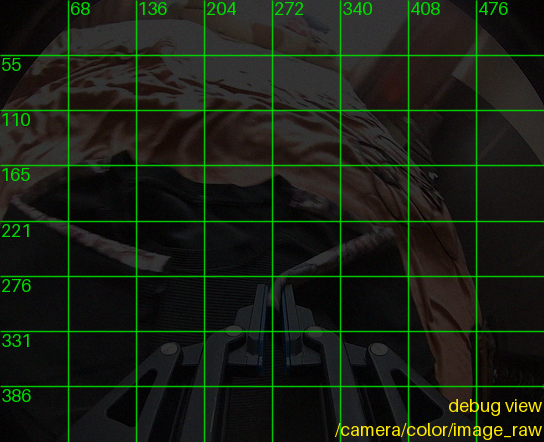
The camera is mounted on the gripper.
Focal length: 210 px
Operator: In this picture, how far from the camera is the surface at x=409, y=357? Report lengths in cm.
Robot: 17.2 centimeters.
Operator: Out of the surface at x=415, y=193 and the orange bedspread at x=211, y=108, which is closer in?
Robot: The orange bedspread at x=211, y=108.
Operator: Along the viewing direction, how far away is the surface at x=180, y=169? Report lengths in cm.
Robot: 19.1 centimeters.
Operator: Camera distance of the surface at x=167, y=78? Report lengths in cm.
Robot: 26.0 centimeters.
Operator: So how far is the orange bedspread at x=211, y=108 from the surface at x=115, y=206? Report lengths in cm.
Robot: 16.4 centimeters.
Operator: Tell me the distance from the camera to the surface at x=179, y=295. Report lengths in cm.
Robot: 14.4 centimeters.
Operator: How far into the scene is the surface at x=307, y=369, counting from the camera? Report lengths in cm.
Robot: 6.4 centimeters.
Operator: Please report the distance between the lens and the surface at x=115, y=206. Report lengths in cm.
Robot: 14.5 centimeters.
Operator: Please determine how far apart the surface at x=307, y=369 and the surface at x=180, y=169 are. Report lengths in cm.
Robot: 20.3 centimeters.
